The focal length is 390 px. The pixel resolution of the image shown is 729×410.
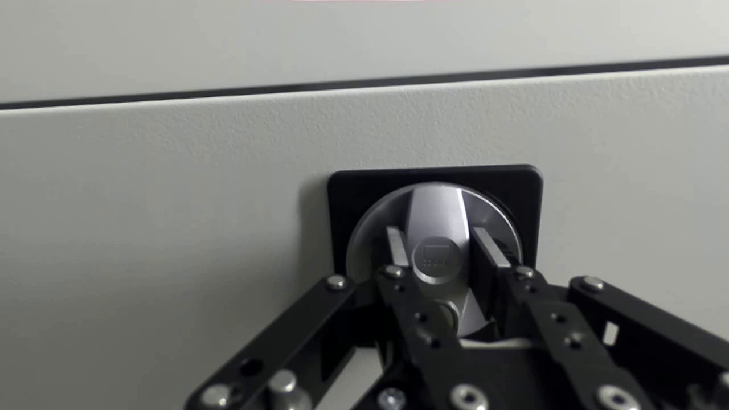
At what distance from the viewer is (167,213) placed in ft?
0.789

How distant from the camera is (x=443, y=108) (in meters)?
0.213

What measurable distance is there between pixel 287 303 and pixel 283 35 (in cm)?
15.9

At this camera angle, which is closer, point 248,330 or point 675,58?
point 675,58

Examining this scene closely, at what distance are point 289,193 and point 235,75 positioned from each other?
0.074 meters

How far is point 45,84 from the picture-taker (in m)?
0.236

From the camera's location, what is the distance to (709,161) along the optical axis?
20.6 centimetres

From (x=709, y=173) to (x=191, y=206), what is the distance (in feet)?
0.953

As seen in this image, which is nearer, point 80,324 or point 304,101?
point 304,101

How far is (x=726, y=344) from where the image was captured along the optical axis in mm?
91

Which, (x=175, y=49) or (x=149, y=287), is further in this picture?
(x=149, y=287)

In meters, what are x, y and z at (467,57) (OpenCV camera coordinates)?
(0.058, -0.078, 0.208)

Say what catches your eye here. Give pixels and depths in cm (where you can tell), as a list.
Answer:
- black square plate (364, 179): 20.7 cm
- light grey cabinet door (170, 239): 24.3 cm
- round silver handle (437, 208)

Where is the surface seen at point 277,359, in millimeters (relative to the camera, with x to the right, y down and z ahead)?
(-18, 35, 87)

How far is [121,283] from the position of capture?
0.828 feet

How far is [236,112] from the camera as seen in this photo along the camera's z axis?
0.739ft

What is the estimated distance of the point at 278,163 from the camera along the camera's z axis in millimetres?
228

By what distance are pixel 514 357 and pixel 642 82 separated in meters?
0.186
